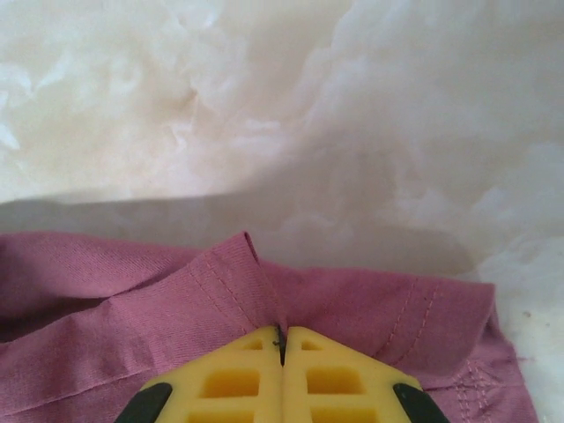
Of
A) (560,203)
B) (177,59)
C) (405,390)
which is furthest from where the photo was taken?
(177,59)

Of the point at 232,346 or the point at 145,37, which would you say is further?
the point at 145,37

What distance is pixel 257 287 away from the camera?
0.113m

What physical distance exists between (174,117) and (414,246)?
10.2 centimetres

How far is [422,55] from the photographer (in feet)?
0.386

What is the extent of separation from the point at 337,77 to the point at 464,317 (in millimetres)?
91

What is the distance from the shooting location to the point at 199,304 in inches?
4.72

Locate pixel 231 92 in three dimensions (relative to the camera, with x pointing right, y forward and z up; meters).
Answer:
(-0.019, 0.131, 0.047)

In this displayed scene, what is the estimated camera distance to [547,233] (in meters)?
0.111

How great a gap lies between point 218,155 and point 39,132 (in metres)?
0.083

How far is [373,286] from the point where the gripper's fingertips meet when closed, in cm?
3.8

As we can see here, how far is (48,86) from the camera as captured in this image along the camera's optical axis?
147 millimetres

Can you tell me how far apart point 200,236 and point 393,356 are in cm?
8.1

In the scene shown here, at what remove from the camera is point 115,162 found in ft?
0.465

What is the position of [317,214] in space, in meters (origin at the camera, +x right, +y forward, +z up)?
(0.013, 0.126, 0.000)

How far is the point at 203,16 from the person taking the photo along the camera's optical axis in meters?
0.133

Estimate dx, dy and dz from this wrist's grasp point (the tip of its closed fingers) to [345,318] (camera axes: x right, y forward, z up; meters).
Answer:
(0.020, 0.022, 0.001)

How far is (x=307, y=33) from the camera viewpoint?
0.125m

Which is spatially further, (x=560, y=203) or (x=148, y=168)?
(x=148, y=168)

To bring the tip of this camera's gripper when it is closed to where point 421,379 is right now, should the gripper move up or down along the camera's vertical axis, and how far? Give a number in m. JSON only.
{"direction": "down", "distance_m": 0.018}

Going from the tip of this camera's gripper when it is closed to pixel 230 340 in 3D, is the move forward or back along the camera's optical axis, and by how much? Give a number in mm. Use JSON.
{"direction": "forward", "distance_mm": 26}

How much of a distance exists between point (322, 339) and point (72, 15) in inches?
6.38

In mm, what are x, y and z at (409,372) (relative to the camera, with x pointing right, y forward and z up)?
(41, 112, -51)

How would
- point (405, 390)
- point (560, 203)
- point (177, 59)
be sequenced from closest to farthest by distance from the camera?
point (405, 390) → point (560, 203) → point (177, 59)

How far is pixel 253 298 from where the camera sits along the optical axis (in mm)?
114

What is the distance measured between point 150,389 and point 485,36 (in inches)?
5.46

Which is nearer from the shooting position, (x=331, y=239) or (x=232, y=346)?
(x=232, y=346)
